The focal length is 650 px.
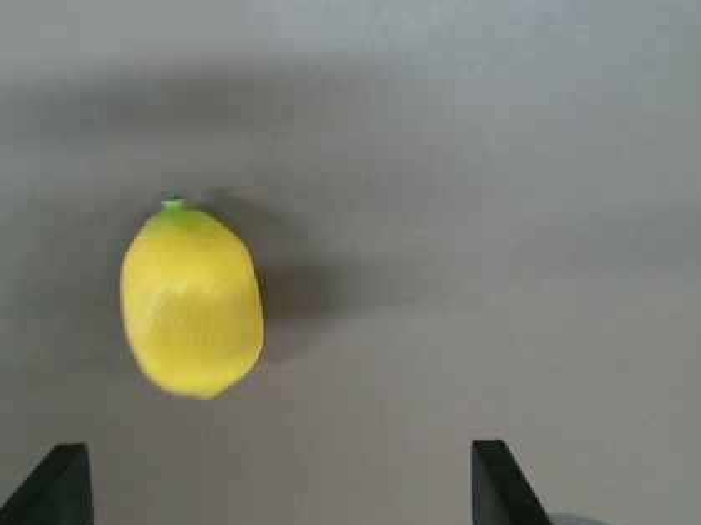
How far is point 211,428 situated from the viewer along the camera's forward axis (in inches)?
14.02

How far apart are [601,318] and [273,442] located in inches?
7.33

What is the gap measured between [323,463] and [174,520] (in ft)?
0.304

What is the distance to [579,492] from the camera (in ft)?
1.234

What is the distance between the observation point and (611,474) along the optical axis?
37.3 cm

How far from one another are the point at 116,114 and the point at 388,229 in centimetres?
14.3

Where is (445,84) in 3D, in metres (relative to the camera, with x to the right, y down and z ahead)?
(0.045, -0.084, 0.301)

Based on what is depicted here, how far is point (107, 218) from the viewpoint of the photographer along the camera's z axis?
1.038ft

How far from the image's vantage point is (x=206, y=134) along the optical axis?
0.305 m

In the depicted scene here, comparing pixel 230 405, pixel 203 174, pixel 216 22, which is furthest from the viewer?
pixel 230 405

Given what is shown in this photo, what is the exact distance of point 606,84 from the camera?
0.304m

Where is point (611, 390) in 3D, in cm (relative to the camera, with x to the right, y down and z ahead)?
(13.9, 6.8, 35.6)

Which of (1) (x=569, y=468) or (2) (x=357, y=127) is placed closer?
(2) (x=357, y=127)

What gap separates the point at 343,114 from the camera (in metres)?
0.304

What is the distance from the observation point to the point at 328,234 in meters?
0.323

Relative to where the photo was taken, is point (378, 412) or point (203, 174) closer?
point (203, 174)

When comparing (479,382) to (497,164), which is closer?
(497,164)

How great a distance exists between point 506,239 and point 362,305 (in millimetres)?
80

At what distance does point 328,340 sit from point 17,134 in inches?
7.27

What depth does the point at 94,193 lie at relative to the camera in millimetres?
312

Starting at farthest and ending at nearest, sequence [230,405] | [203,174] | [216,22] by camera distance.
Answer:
[230,405]
[203,174]
[216,22]

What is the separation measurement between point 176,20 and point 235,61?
0.105ft

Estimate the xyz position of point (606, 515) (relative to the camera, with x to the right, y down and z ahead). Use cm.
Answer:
(14.5, 14.3, 38.2)
